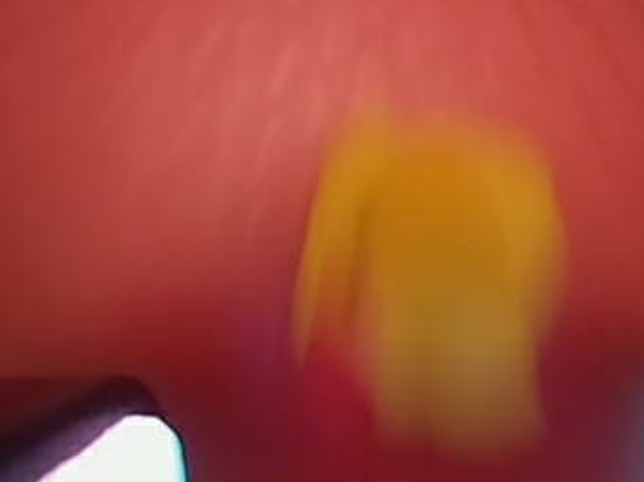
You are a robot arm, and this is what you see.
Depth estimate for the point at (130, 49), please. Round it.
Depth: 0.11 meters.
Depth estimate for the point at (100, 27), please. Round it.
Depth: 0.11 meters.
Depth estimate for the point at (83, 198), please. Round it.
Depth: 0.11 meters.
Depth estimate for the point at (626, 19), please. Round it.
Depth: 0.10 meters.
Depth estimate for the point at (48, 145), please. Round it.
Depth: 0.11 meters.
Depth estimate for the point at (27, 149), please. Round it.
Depth: 0.11 meters.
